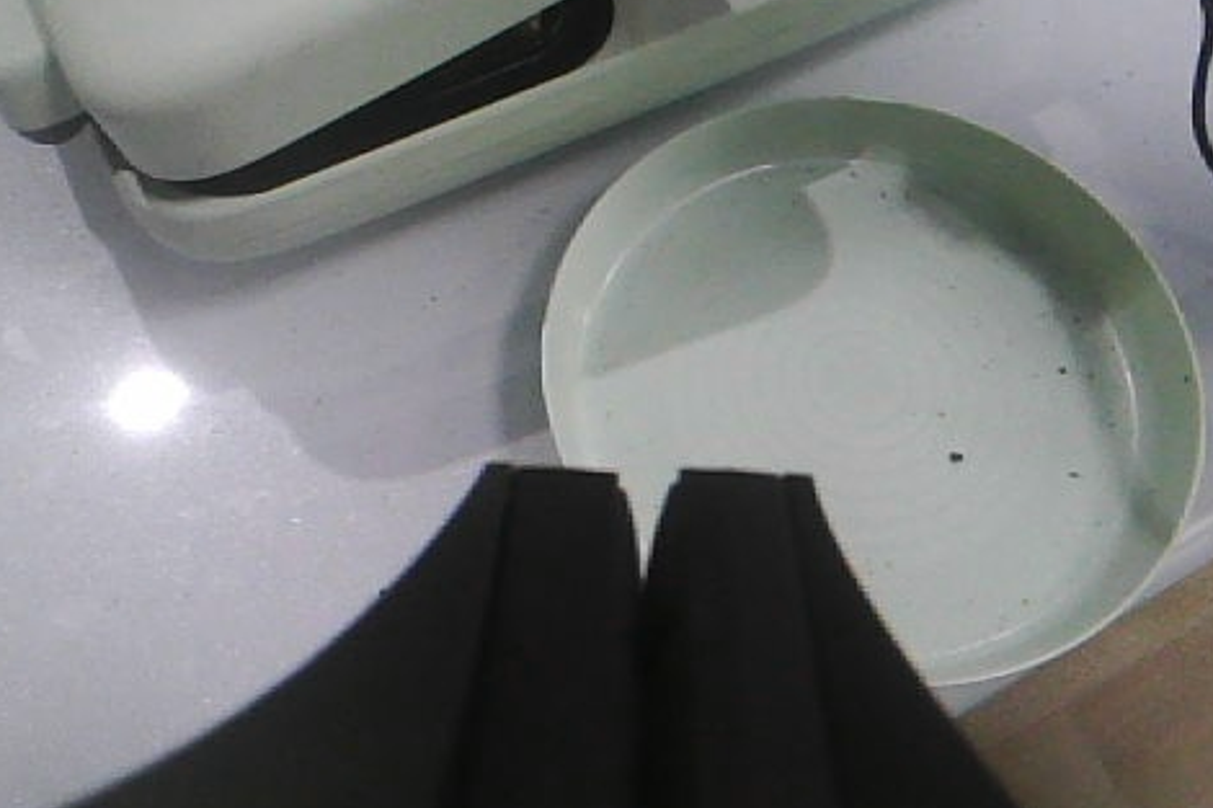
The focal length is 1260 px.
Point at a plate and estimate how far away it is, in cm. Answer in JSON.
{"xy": [858, 292], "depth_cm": 38.6}
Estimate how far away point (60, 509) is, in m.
0.346
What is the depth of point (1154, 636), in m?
1.146
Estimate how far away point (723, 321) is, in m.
0.378
